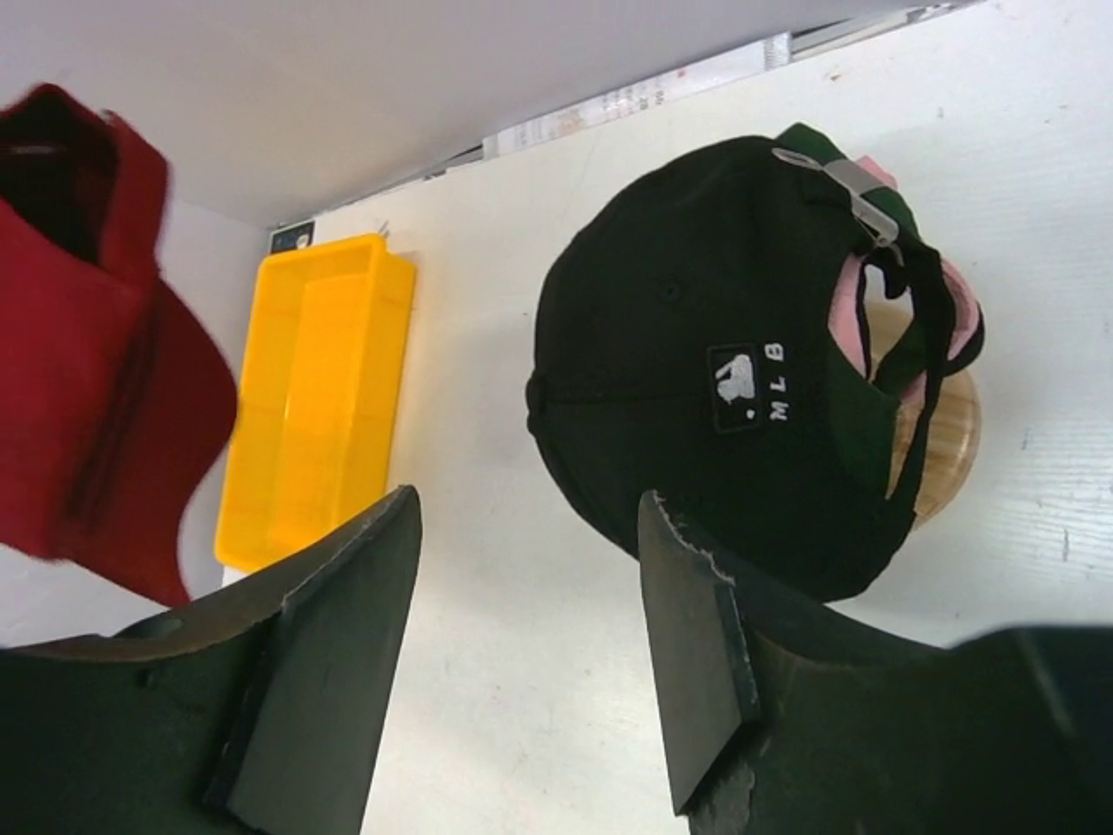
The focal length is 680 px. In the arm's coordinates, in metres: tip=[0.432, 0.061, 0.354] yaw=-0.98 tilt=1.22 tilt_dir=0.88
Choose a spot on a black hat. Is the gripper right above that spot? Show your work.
Black hat: at (696, 383)
Spot straight below the gripper: (764, 539)
Gap right in the image ≈ -0.003 m
Gap up in the image ≈ 0.050 m
Image right, in the arm's axes = (cos(yaw), sin(yaw)) = (cos(-0.98), sin(-0.98)) = (0.557, -0.830)
Image up, in the arm's axes = (-sin(yaw), cos(yaw)) = (0.830, 0.557)
Move = gap right × image right + gap up × image up = -0.003 × (0.557, -0.830) + 0.050 × (0.830, 0.557) = (0.040, 0.030) m
New position = tip + move = (0.432, 0.061) + (0.040, 0.030) = (0.472, 0.091) m
Length of the move = √(0.040² + 0.030²) = 0.050 m
Lined up (within 0.02 m)? 0.050 ≥ 0.02, so no
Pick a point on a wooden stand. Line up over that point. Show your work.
Wooden stand: at (948, 444)
Spot straight below the gripper: (764, 539)
Gap right in the image ≈ 0.037 m
Gap up in the image ≈ 0.063 m
Image right, in the arm's axes = (cos(yaw), sin(yaw)) = (cos(-0.98), sin(-0.98)) = (0.557, -0.830)
Image up, in the arm's axes = (-sin(yaw), cos(yaw)) = (0.830, 0.557)
Move = gap right × image right + gap up × image up = 0.037 × (0.557, -0.830) + 0.063 × (0.830, 0.557) = (0.073, 0.004) m
New position = tip + move = (0.432, 0.061) + (0.073, 0.004) = (0.505, 0.065) m
Length of the move = √(0.073² + 0.004²) = 0.073 m
Lined up already (within 0.02 m)? 0.073 ≥ 0.02, so no
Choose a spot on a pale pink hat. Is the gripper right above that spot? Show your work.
Pale pink hat: at (847, 296)
Spot straight below the gripper: (764, 539)
Gap right in the image ≈ 0.042 m
Gap up in the image ≈ 0.078 m
Image right, in the arm's axes = (cos(yaw), sin(yaw)) = (cos(-0.98), sin(-0.98)) = (0.557, -0.830)
Image up, in the arm's axes = (-sin(yaw), cos(yaw)) = (0.830, 0.557)
Move = gap right × image right + gap up × image up = 0.042 × (0.557, -0.830) + 0.078 × (0.830, 0.557) = (0.088, 0.009) m
New position = tip + move = (0.432, 0.061) + (0.088, 0.009) = (0.520, 0.070) m
Length of the move = √(0.088² + 0.009²) = 0.088 m
Lined up (within 0.02 m)? 0.088 ≥ 0.02, so no
